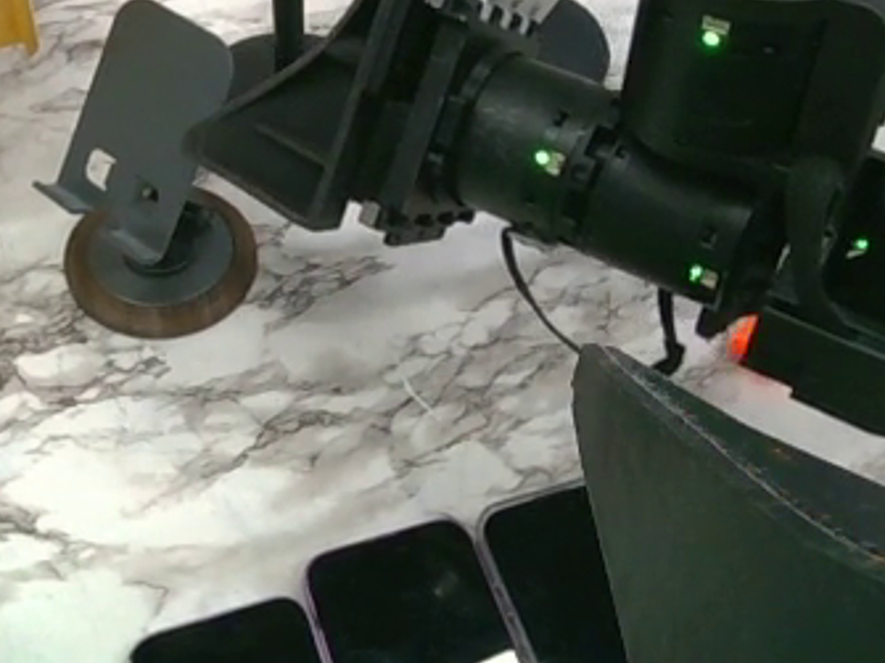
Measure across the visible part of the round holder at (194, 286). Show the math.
Real size: about 9.2 cm
Edge pixels: (69, 289), (255, 249)
Apparent size = sqrt((255 - 69)^2 + (289 - 249)^2) = 190 px
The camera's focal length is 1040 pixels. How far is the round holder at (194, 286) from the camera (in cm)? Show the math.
Depth = focal length * real size / apparent size = 1040 * 9.2 / 190 = 50.4 cm
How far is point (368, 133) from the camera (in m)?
0.363
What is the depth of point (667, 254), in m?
0.325
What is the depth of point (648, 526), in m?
0.117
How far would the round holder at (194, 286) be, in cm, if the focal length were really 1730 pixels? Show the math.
Depth = focal length * real size / apparent size = 1730 * 9.2 / 190 = 83.8 cm
